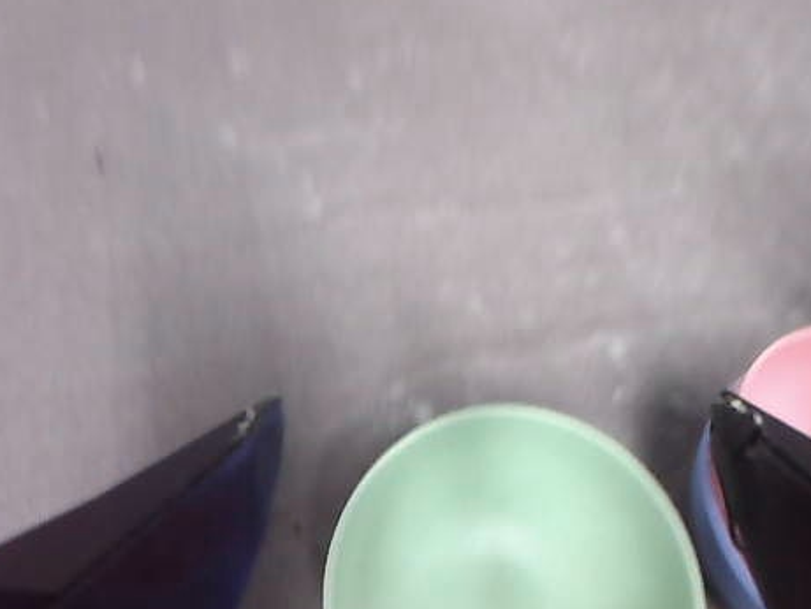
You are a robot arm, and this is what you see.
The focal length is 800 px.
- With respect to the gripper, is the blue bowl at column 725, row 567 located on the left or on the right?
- Right
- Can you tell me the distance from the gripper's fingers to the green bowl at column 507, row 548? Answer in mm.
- Around 274 millimetres
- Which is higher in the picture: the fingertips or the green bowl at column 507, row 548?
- The fingertips
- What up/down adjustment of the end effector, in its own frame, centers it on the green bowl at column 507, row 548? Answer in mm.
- 191 millimetres down
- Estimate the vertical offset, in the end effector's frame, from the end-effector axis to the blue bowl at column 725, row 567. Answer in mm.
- 179 millimetres down
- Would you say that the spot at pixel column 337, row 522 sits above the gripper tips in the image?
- No
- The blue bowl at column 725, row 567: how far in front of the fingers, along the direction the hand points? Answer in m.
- Around 0.168 metres
